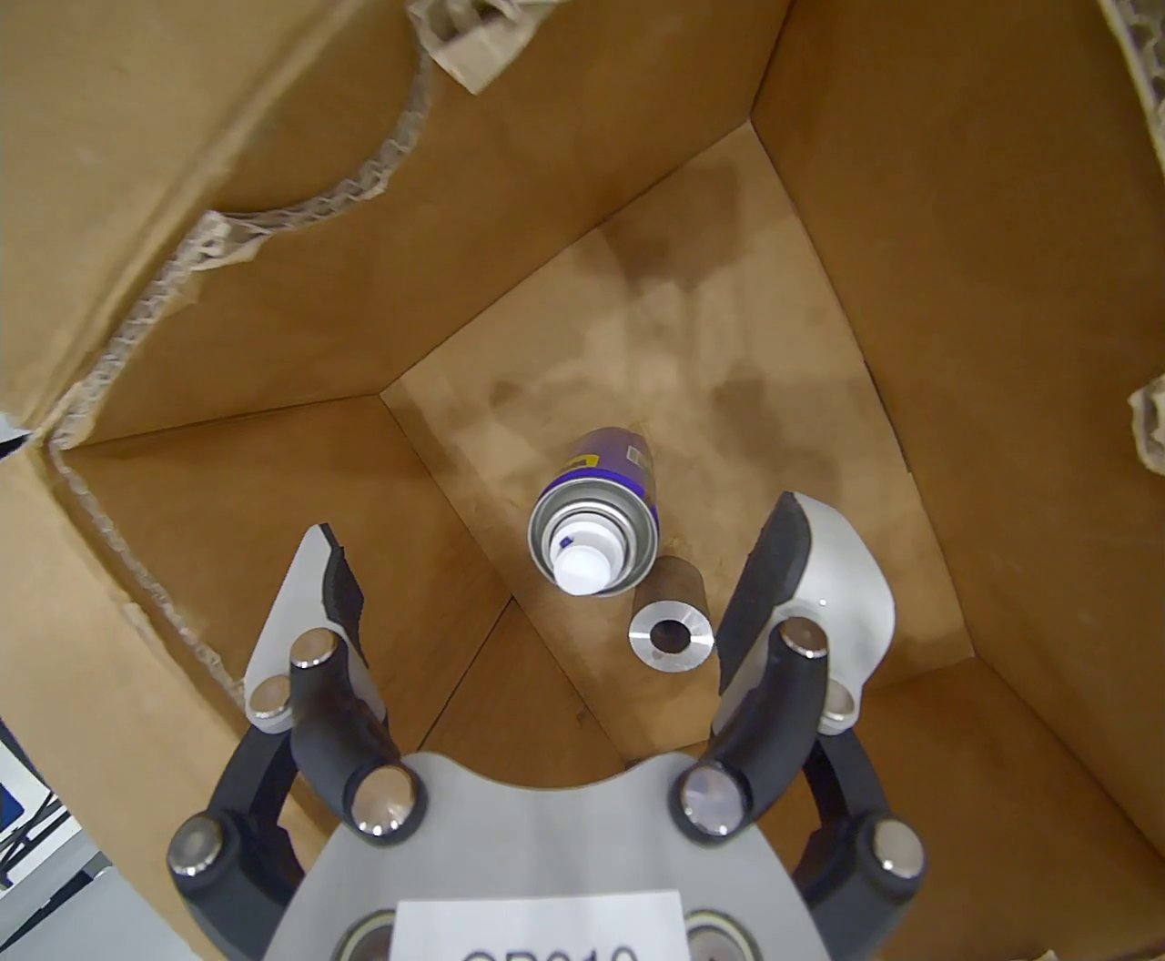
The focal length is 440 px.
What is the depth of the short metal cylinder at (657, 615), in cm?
20.3
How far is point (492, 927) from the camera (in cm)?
4.7
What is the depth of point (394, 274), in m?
0.142
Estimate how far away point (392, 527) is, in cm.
21.2
